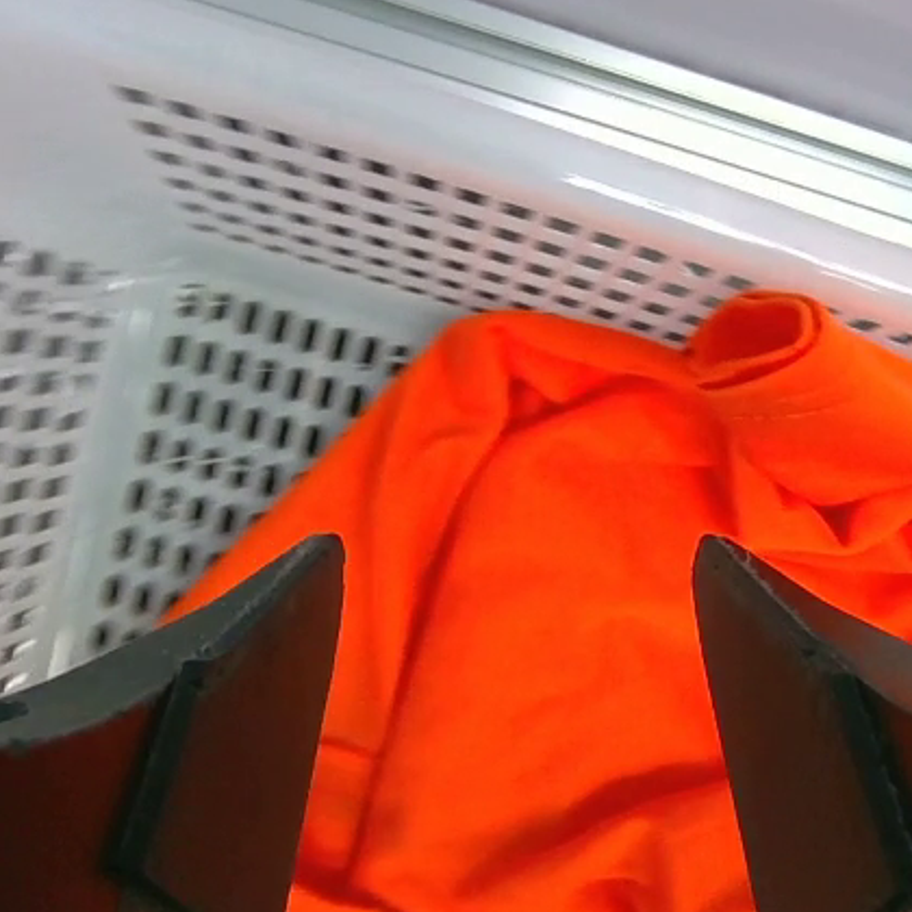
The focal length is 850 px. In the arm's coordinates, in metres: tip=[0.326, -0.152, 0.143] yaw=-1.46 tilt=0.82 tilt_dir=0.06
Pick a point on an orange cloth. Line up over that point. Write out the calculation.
Orange cloth: at (520, 800)
Where the gripper would land: (499, 499)
Offset right in the image ≈ 0.006 m
Offset up in the image ≈ -0.091 m
Image right, in the arm's axes = (cos(yaw), sin(yaw)) = (cos(-1.46), sin(-1.46)) = (0.111, -0.994)
Image up, in the arm's axes = (-sin(yaw), cos(yaw)) = (0.994, 0.111)
Move = offset right × image right + offset up × image up = 0.006 × (0.111, -0.994) + (-0.091) × (0.994, 0.111) = (-0.090, -0.016) m
Goal = tip + move = (0.326, -0.152) + (-0.090, -0.016) = (0.236, -0.168) m
Length of the move = √((-0.090)² + (-0.016)²) = 0.091 m
Lined up to begin with (within 0.02 m)? 0.091 ≥ 0.02, so no
